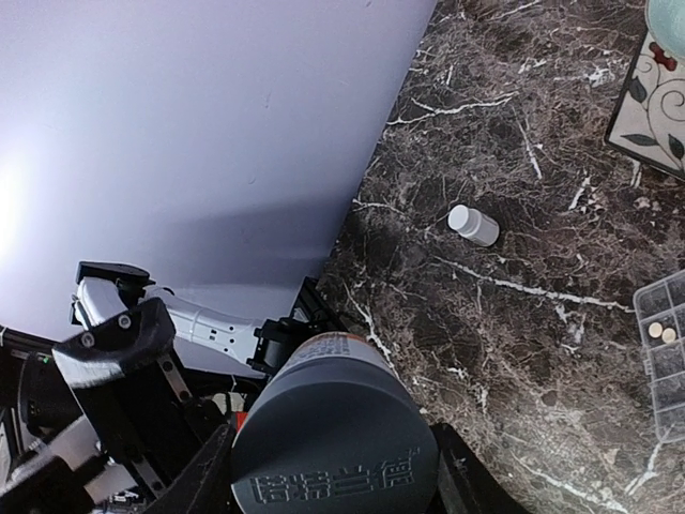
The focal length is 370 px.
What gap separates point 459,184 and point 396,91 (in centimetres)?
33.9

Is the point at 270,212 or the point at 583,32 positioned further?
the point at 270,212

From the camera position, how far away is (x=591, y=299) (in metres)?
0.278

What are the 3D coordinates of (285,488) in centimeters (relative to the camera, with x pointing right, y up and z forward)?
(-1.1, -5.4, 7.4)

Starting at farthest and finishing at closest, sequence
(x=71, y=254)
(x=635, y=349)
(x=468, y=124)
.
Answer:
1. (x=71, y=254)
2. (x=468, y=124)
3. (x=635, y=349)

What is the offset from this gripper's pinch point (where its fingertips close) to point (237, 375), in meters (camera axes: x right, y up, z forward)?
(-0.222, -0.220, 0.710)

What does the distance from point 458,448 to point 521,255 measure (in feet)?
1.095

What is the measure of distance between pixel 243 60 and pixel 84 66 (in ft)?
0.931

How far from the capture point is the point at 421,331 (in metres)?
0.460

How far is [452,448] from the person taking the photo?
2.98 inches

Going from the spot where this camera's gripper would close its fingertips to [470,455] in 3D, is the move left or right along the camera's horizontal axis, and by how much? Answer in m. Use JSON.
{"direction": "right", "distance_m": 0.031}

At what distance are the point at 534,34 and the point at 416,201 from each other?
0.996 feet

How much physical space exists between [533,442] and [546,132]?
33.2cm

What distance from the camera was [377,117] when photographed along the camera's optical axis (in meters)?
0.702

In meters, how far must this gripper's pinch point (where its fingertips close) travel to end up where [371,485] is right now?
0.021

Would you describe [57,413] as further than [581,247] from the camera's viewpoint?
No

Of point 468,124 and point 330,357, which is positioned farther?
point 468,124

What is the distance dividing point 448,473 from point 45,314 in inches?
31.22

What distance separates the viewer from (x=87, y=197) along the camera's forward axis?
1.789ft

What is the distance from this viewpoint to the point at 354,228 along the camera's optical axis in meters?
0.661

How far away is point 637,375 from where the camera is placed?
0.221m

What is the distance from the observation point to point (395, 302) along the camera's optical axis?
51.9cm

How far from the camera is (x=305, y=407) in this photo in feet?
0.246

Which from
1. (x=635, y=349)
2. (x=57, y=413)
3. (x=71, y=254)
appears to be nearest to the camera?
(x=57, y=413)

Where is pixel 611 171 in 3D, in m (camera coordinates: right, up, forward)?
(0.271, 0.084, 0.279)

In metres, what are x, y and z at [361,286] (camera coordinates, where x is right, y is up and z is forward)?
(0.047, -0.047, 0.600)

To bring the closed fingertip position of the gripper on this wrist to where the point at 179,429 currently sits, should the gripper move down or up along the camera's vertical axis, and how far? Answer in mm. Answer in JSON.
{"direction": "down", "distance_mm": 45}
